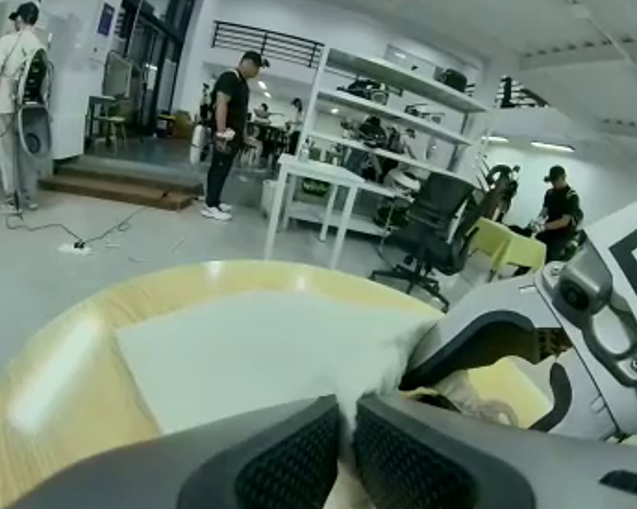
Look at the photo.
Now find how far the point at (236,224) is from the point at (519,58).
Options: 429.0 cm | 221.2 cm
429.0 cm

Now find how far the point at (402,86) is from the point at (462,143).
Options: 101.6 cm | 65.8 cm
101.6 cm

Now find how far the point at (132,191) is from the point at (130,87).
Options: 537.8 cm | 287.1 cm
287.1 cm

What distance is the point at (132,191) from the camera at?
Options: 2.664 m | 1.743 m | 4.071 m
2.664 m

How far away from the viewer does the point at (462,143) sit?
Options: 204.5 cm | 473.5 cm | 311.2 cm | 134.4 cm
311.2 cm

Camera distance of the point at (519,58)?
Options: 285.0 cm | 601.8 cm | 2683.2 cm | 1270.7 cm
285.0 cm

